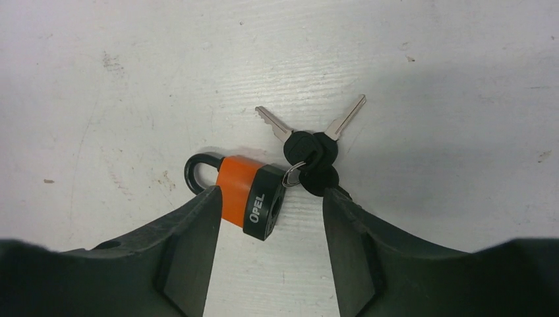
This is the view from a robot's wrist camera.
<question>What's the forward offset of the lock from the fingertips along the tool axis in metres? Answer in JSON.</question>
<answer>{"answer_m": 0.022}</answer>
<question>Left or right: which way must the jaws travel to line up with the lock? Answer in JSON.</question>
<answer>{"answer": "left"}</answer>
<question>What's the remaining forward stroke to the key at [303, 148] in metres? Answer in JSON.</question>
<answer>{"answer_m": 0.034}</answer>
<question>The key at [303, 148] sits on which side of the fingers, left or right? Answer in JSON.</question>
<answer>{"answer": "right"}</answer>
